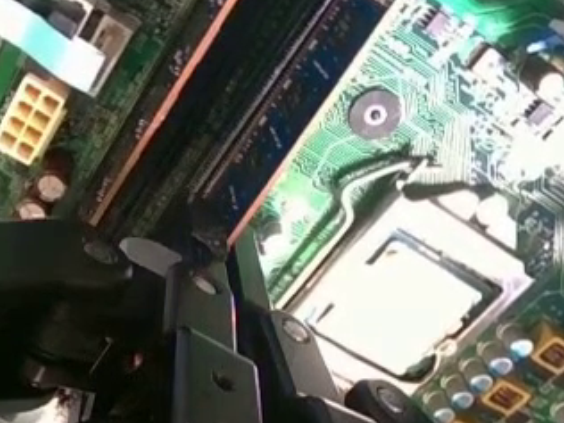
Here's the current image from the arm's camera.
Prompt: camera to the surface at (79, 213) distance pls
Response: 0.164m.

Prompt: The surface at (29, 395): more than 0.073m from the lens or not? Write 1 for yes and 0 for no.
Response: 1

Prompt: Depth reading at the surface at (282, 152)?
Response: 0.159m.

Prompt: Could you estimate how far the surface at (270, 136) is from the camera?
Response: 0.160m.

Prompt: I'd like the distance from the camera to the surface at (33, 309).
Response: 0.095m.

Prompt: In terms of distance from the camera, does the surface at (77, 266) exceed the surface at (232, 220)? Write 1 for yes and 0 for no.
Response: 0

